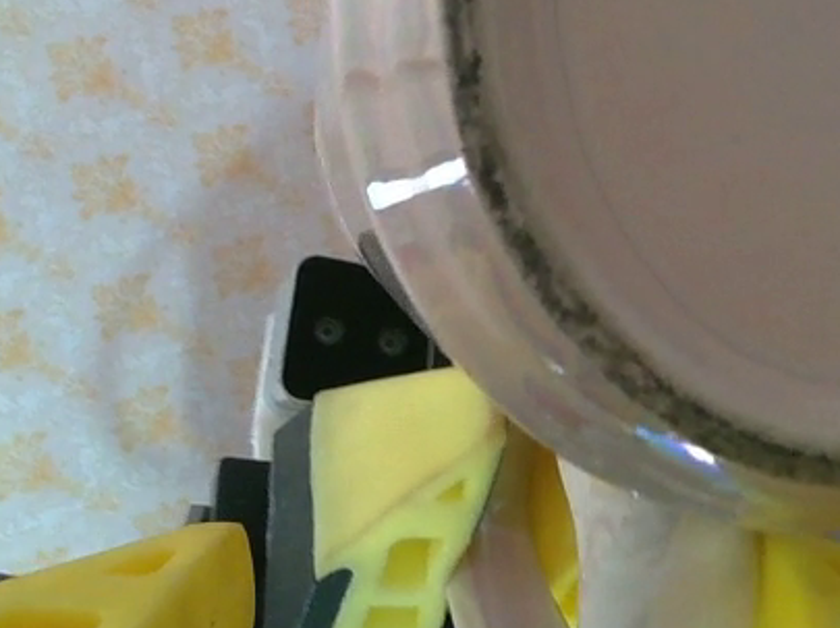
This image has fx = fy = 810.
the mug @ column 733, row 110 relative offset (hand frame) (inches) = right 1, up 2, back 1
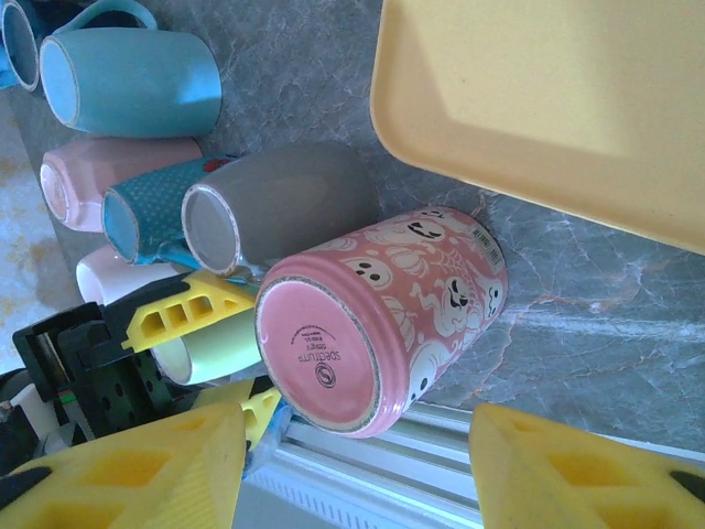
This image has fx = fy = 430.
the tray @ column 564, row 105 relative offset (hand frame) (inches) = right 4, up 2, forward 6
